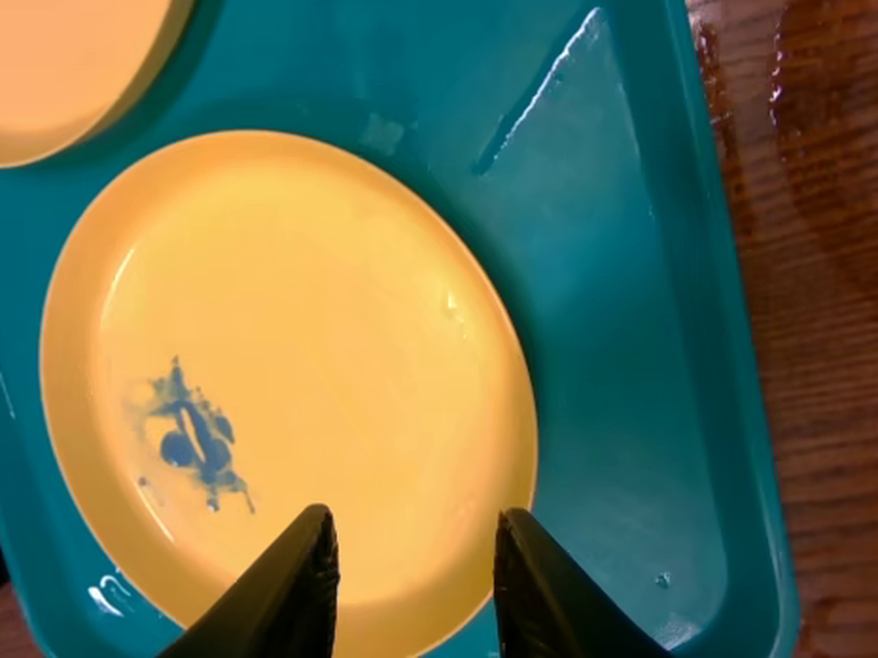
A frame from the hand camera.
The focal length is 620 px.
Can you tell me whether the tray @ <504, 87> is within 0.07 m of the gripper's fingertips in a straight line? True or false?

false

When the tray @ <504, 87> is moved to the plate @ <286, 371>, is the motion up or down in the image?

down

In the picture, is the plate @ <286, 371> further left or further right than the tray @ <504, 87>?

left

